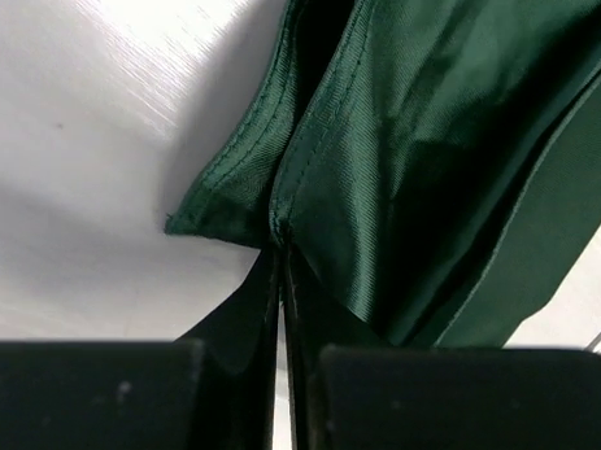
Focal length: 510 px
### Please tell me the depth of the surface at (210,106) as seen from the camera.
0.125 m, roughly.

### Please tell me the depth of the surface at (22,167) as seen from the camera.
0.112 m, roughly.

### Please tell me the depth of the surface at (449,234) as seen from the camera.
0.178 m, roughly.

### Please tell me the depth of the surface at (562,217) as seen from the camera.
0.208 m, roughly.

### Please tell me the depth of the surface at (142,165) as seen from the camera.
0.125 m, roughly.

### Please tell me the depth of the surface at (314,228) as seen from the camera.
0.156 m, roughly.

